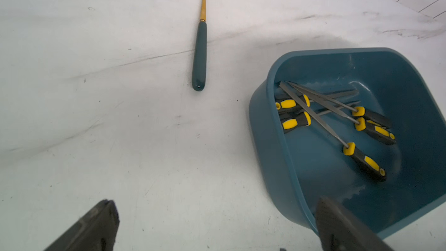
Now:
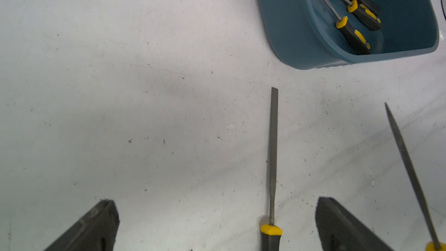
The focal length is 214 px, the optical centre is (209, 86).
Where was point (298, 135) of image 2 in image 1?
out of view
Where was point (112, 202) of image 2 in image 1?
on the gripper
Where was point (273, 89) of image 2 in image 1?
[281, 250]
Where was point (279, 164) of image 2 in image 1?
out of view
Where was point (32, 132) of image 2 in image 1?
out of view
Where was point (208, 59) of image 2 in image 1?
[205, 231]
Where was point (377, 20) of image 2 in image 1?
[390, 136]
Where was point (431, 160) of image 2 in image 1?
out of view
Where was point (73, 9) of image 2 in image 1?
[74, 212]
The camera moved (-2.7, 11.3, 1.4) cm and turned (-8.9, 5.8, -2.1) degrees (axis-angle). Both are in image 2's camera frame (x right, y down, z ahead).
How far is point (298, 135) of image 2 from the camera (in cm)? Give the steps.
Same point in image 1: out of view, so can't triangulate
Depth by eye ≈ 22.0 cm
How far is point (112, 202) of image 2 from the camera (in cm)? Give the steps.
Same point in image 1: it moves with the camera, so can't triangulate
Depth by eye ≈ 9.3 cm
